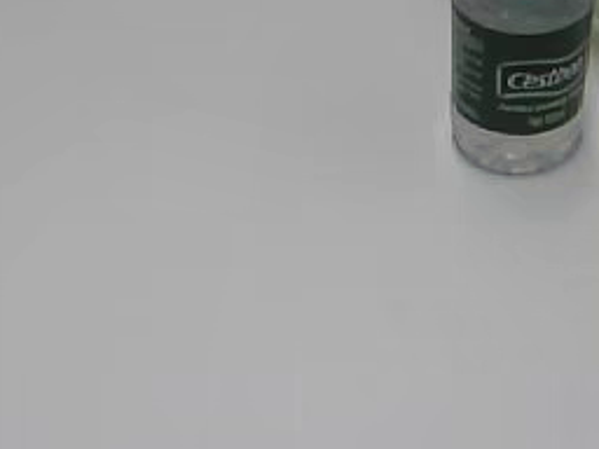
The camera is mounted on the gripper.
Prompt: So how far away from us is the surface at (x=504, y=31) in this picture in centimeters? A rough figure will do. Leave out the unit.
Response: 45

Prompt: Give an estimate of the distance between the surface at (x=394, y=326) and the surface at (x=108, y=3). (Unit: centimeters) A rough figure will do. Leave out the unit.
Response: 26

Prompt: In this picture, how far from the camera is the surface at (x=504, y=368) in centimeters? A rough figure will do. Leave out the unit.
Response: 43

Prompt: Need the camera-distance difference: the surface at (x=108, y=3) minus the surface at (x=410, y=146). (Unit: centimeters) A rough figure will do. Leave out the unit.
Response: 9

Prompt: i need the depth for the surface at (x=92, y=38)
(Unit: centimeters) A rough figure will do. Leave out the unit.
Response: 59

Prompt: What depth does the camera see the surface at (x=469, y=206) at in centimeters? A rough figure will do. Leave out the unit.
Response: 49

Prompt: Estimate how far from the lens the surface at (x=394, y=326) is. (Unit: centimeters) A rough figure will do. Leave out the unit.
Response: 45

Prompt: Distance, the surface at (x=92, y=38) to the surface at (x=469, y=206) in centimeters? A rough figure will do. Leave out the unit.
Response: 22

